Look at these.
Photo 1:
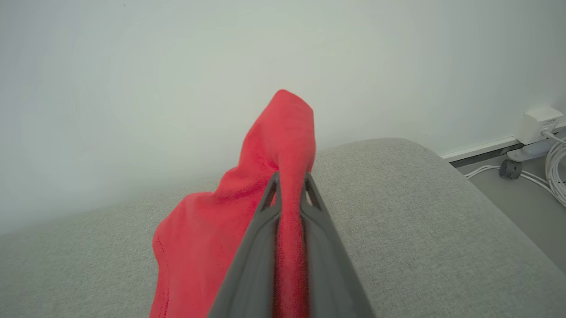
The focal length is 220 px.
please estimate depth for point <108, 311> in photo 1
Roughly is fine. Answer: 17 cm.
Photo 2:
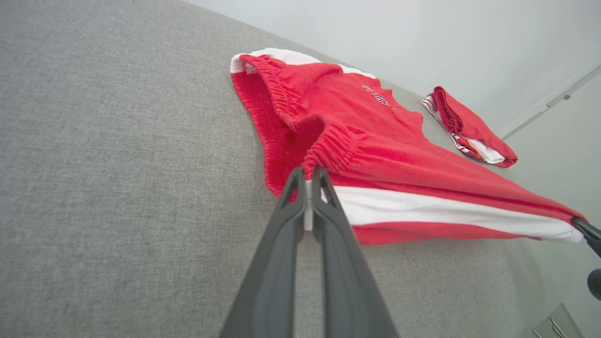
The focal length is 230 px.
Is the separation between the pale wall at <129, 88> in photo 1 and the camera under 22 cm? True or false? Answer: False.
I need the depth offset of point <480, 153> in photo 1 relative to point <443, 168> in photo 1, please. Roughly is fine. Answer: 30 cm.
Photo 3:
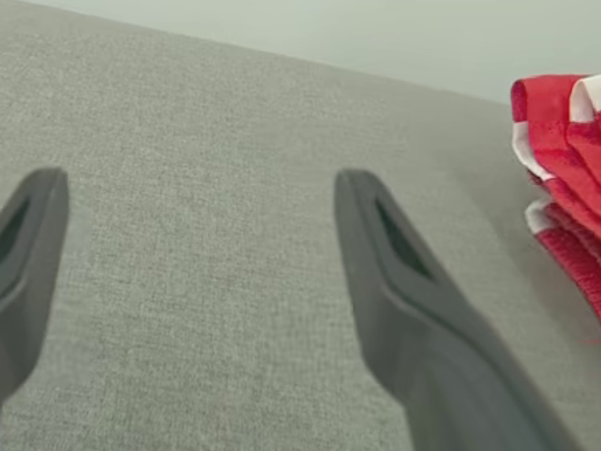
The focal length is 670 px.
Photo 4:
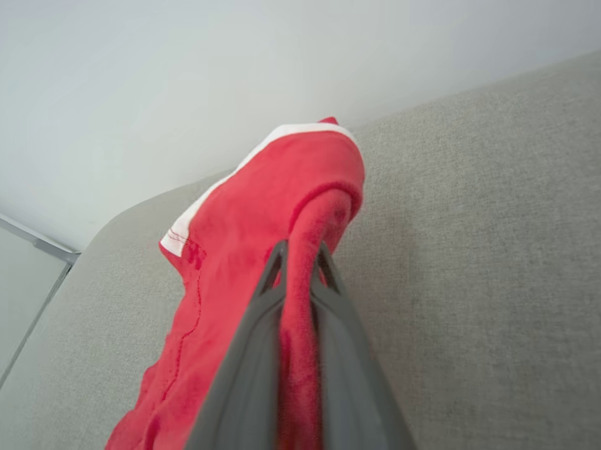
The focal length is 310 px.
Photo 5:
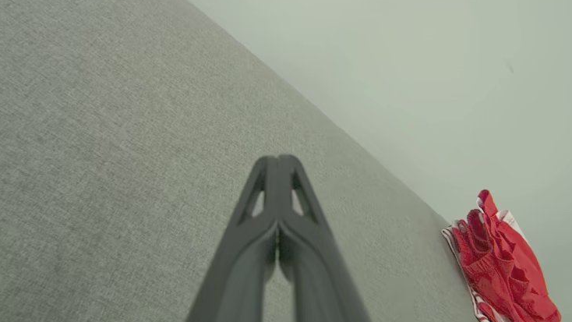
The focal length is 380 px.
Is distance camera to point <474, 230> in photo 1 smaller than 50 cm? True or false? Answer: True.
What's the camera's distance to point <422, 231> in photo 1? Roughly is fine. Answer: 21 cm.
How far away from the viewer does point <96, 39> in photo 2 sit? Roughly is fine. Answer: 17 cm.
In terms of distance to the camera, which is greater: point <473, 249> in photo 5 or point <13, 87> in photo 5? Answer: Point <473, 249> in photo 5.
